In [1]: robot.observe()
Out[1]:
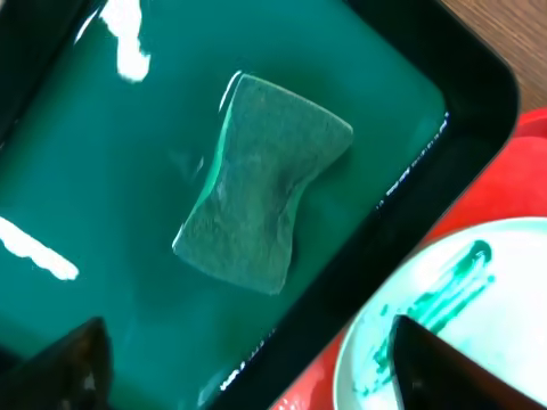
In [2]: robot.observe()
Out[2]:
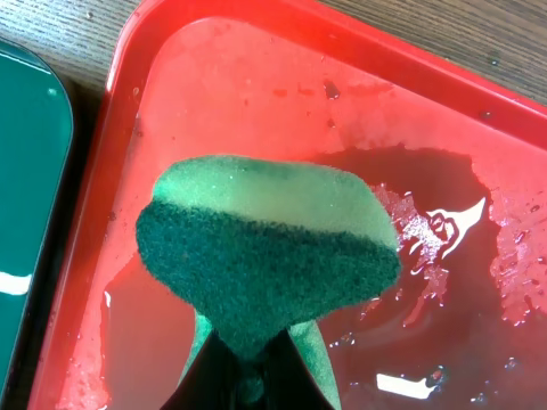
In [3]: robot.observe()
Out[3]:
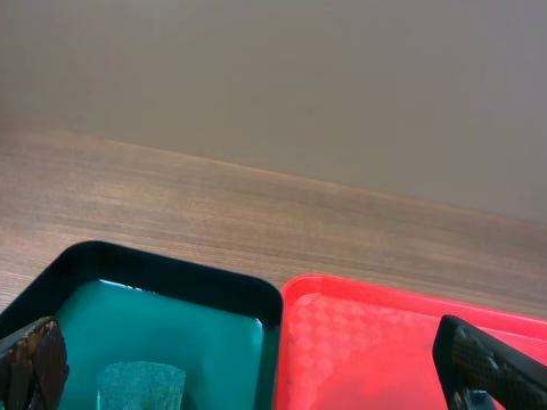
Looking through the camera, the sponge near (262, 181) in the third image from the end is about 16.5 cm away.
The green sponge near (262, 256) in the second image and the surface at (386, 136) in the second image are 14.3 cm apart.
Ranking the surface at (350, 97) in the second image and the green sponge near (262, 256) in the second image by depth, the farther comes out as the surface at (350, 97) in the second image.
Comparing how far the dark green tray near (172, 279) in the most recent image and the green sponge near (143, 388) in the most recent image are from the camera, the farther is the dark green tray.
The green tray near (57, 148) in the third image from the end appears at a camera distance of 17.6 cm.
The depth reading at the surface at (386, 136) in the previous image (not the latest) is 19.3 cm.
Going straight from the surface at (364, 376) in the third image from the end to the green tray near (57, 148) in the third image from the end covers 21.4 cm.
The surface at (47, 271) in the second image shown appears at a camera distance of 18.0 cm.
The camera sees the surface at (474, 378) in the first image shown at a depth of 6.6 cm.
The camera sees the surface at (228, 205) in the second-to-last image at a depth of 7.2 cm.
